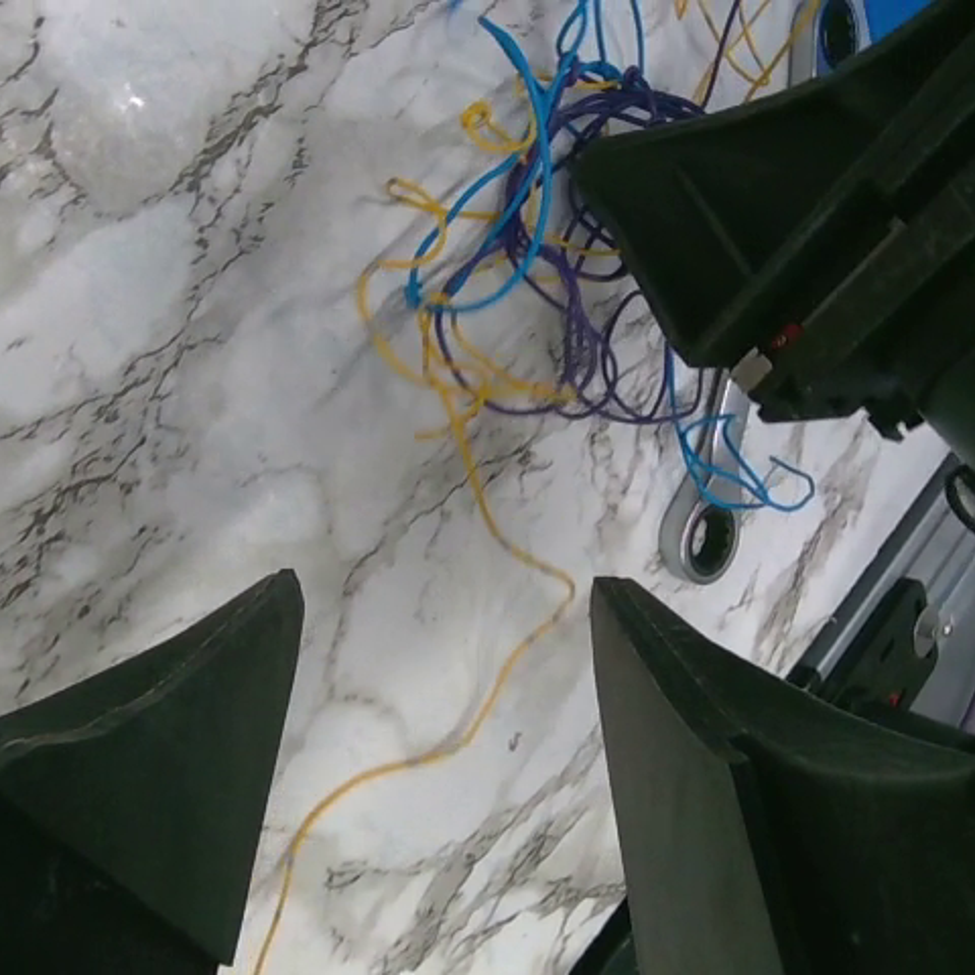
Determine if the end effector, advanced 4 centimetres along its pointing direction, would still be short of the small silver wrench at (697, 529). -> Yes
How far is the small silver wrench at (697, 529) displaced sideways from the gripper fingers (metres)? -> Right by 0.085 metres
